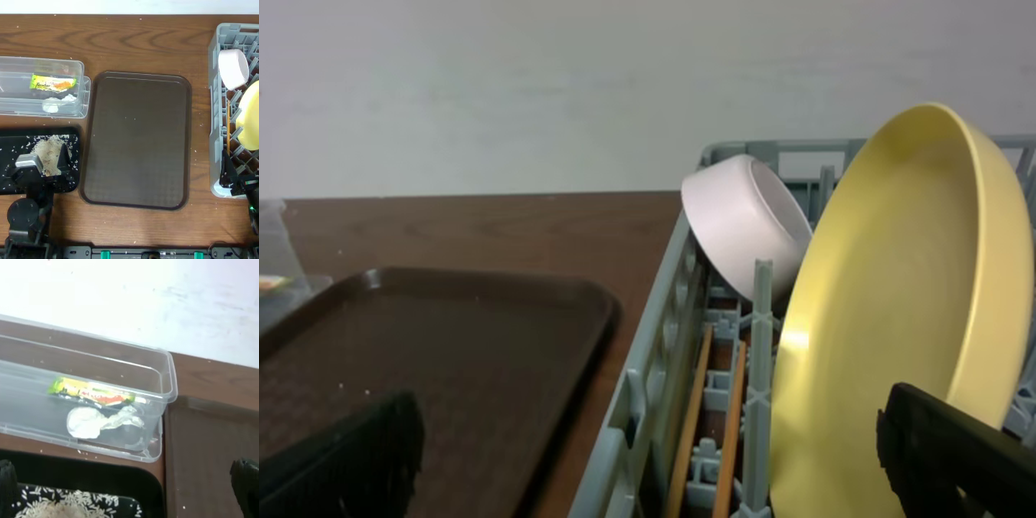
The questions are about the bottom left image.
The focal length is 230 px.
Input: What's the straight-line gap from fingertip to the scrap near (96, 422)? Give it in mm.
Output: Around 205 millimetres.
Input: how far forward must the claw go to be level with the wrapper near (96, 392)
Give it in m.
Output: Around 0.161 metres.
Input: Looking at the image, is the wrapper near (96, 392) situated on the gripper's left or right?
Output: Left.
